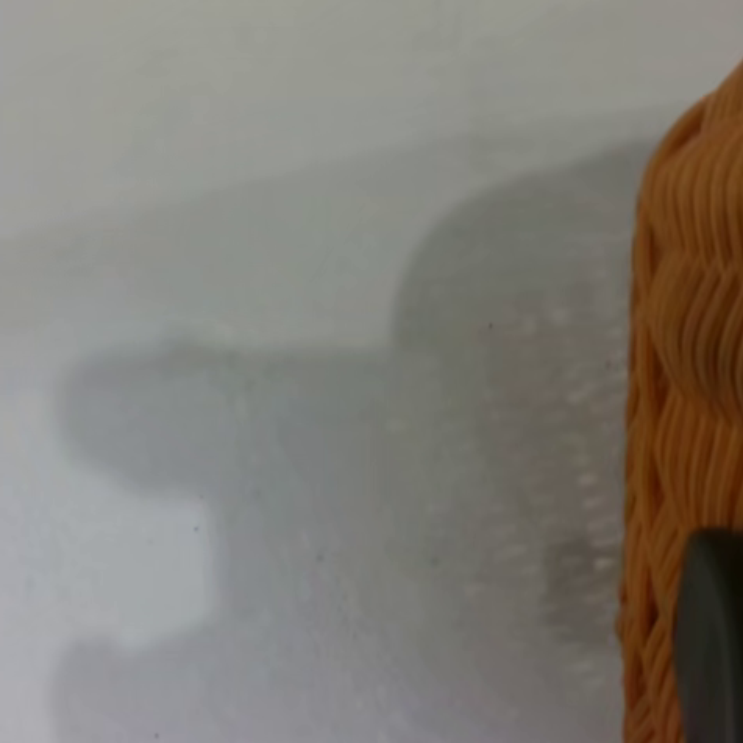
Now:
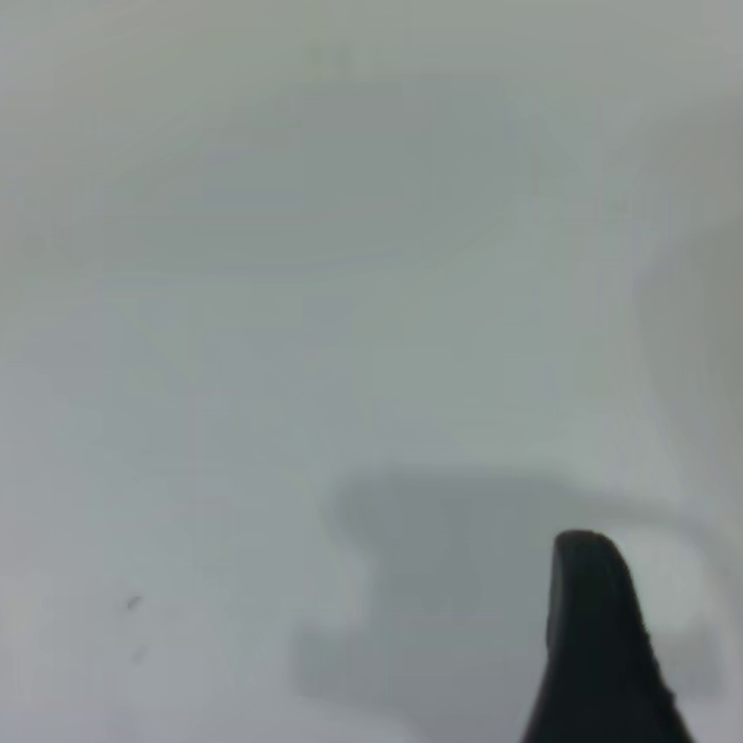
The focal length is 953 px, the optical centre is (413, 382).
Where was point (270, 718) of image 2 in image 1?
out of view
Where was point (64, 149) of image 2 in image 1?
out of view
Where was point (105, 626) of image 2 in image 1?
out of view
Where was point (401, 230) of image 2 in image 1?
out of view
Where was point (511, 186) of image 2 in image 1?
out of view
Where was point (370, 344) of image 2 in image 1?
out of view
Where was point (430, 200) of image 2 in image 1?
out of view
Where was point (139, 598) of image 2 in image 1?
out of view
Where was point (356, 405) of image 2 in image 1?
out of view
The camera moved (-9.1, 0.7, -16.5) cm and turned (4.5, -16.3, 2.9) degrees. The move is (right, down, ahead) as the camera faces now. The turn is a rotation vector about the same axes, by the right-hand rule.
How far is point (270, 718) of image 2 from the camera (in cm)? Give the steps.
Same point in image 1: out of view, so can't triangulate
Depth by eye ~ 30.3 cm
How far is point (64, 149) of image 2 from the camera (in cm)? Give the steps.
Same point in image 1: out of view, so can't triangulate
Depth by eye ~ 34.7 cm
